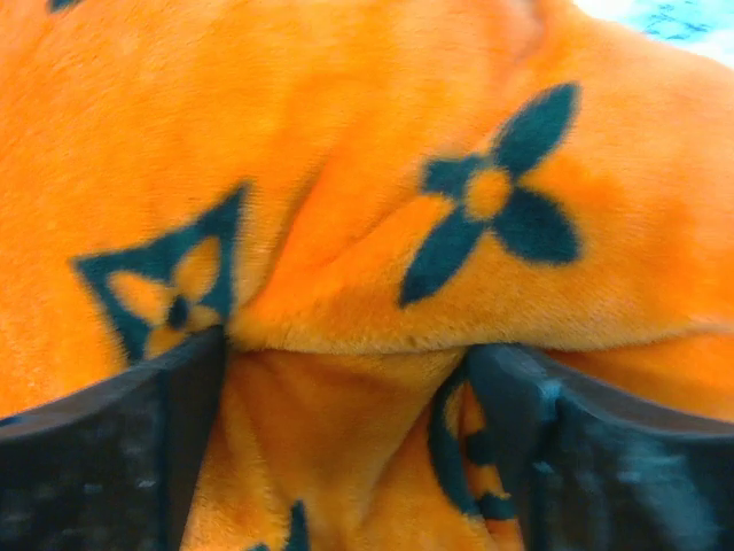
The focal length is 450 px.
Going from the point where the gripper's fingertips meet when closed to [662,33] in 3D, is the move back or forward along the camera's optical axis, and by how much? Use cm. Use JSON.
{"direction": "forward", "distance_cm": 6.6}

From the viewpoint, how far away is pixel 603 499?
0.07 metres

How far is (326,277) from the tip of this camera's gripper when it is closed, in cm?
3.7

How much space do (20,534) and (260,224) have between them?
0.276 feet

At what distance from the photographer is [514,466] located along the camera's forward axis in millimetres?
109

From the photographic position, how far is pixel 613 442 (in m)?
0.07

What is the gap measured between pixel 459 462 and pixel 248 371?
2.46 inches

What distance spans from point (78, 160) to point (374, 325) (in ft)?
0.34

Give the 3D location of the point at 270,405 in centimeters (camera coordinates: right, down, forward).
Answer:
(-2.8, 3.6, 12.5)

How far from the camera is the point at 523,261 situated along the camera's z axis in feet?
0.39

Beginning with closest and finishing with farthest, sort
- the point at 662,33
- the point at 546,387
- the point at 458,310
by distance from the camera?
the point at 546,387 → the point at 458,310 → the point at 662,33

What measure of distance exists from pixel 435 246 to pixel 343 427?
55mm

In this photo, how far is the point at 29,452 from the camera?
6.1cm

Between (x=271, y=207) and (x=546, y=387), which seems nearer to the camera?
(x=546, y=387)

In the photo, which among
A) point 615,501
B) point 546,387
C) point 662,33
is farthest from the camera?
point 662,33

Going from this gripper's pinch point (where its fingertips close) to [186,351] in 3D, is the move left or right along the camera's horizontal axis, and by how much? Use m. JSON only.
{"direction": "left", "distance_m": 0.041}

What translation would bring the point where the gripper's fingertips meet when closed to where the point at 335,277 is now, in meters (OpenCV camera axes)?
(-0.002, -0.018, -0.033)

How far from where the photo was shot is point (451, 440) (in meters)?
0.12

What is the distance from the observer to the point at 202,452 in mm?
128

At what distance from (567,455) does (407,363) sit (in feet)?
0.15

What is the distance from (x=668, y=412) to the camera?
7.6 cm

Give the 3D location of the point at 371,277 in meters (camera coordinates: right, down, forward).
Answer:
(0.000, 0.000, 0.114)

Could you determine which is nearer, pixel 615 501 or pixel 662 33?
pixel 615 501

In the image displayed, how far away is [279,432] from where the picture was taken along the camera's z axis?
0.12 meters

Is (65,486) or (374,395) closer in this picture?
(65,486)

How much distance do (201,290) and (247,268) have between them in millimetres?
15

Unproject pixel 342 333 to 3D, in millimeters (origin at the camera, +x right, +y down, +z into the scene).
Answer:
(-7, 14, 114)
